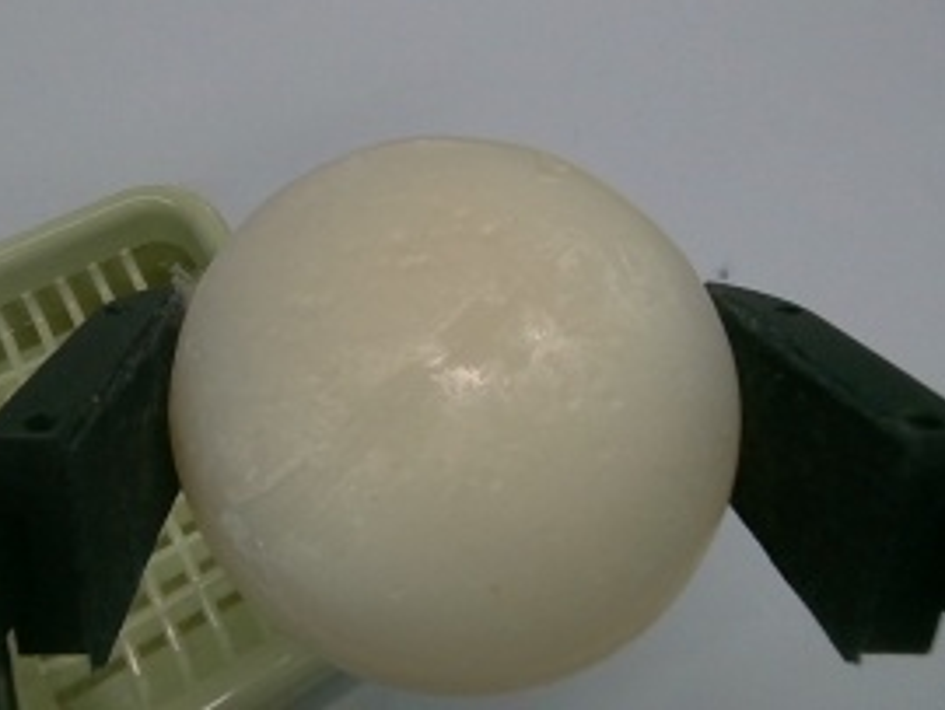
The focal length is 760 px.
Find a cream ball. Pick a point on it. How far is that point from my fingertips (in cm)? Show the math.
Where the fingertips would meet: pixel (429, 341), depth ≈ 11.4 cm
Cream ball: pixel (453, 407), depth ≈ 7.3 cm
Forward = object depth − fingertip depth = 7.3 − 11.4 = -4.1 cm
Right of the fingertips ≈ -0.1 cm
Down from the fingertips ≈ 0.4 cm
Straight-line distance = √(forward² + right² + down²) = √((-4.1)² + (-0.1)² + 0.4²) = 4.1 cm
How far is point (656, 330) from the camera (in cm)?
7.9
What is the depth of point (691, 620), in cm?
17.4
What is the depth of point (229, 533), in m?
0.076
